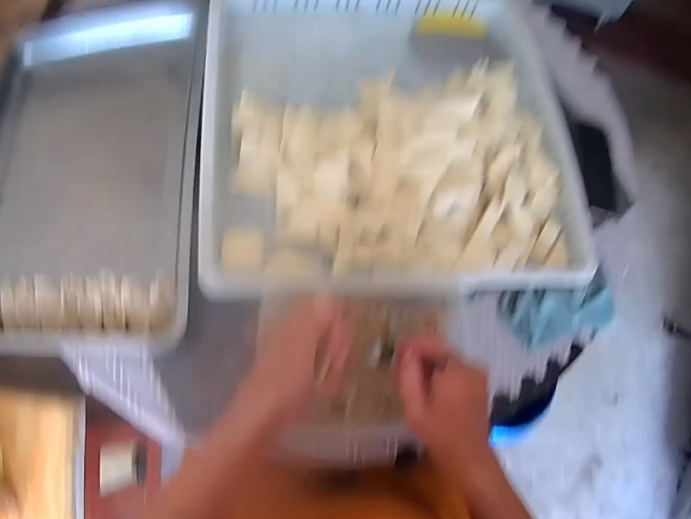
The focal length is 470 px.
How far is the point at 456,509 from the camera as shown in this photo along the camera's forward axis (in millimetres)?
338

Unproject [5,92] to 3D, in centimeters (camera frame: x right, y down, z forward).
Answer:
(-48.4, -26.9, 52.1)

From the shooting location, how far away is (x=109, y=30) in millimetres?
619

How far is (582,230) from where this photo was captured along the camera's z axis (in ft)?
1.754

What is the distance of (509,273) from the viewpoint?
510mm

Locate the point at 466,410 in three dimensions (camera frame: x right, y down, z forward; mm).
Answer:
(103, 120, 361)

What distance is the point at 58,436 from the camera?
1.799 feet

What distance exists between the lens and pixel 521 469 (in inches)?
43.96

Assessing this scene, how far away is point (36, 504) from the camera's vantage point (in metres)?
0.507

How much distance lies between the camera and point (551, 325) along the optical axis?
0.523m

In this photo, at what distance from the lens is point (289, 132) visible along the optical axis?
53.1 centimetres

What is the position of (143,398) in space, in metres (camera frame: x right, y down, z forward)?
(-0.221, 0.151, 0.462)
